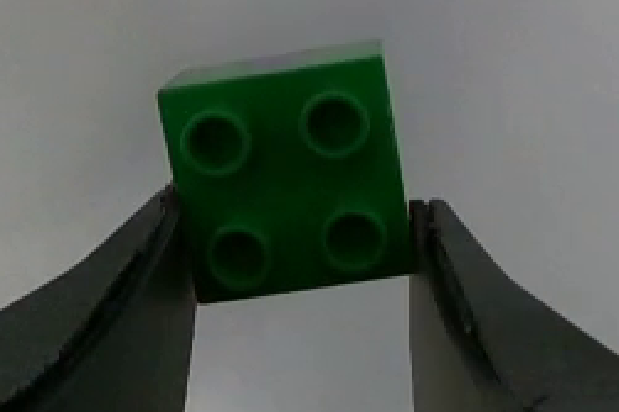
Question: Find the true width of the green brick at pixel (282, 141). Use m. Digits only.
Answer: 0.030

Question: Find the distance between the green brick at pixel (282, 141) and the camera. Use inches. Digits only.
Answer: 5.1

